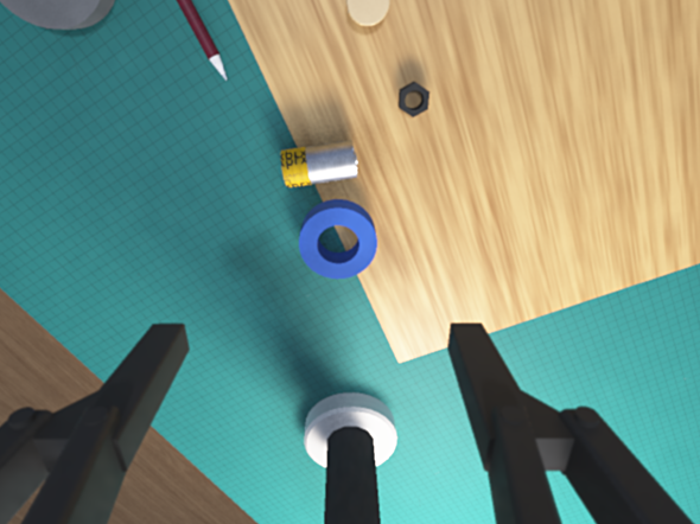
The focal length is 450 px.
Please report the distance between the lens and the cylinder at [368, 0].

26.0 cm

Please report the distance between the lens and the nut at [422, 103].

30.1 cm

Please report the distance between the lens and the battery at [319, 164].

30.2 cm

